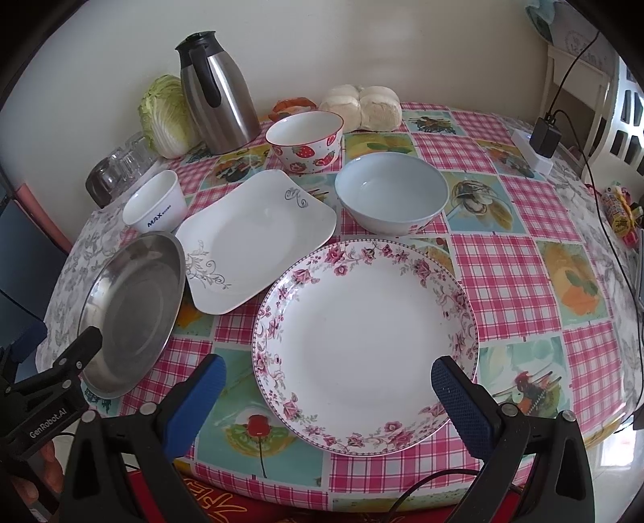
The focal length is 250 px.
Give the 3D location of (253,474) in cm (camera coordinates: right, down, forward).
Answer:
(-6.0, 15.6, 15.2)

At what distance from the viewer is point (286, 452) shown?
0.528ft

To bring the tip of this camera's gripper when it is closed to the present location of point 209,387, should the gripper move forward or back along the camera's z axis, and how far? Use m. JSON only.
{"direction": "back", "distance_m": 0.044}

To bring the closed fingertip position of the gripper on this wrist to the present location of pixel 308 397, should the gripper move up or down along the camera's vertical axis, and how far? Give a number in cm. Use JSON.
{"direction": "down", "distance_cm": 5.3}

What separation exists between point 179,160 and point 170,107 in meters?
0.147

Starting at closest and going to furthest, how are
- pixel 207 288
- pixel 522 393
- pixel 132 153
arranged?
pixel 522 393 < pixel 207 288 < pixel 132 153

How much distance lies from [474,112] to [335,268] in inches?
21.00

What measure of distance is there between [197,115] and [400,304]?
0.484 metres

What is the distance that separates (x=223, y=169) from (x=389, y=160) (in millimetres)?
290

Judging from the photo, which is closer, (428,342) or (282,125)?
(428,342)

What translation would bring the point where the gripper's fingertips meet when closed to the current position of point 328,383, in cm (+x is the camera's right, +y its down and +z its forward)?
(0.0, 4.3, 5.7)

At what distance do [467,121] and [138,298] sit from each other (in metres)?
0.682

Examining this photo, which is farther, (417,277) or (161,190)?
(161,190)

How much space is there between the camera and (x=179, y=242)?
257mm

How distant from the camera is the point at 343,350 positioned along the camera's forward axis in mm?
199

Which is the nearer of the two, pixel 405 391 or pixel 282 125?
pixel 405 391

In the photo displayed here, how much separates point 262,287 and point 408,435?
0.556ft

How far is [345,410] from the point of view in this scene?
17.3cm

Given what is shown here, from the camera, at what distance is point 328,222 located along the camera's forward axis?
0.238m

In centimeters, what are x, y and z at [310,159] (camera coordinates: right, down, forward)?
(-2.1, -16.5, 29.8)

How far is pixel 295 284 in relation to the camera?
8.66 inches

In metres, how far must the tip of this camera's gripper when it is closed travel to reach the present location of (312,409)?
0.076

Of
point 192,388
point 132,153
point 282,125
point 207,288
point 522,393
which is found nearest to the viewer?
point 192,388

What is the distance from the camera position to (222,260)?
10.45 inches

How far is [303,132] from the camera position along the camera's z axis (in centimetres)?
34.0

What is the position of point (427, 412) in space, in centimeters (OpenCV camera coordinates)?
(7.5, 9.6, 15.6)

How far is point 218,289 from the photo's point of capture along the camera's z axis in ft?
0.771
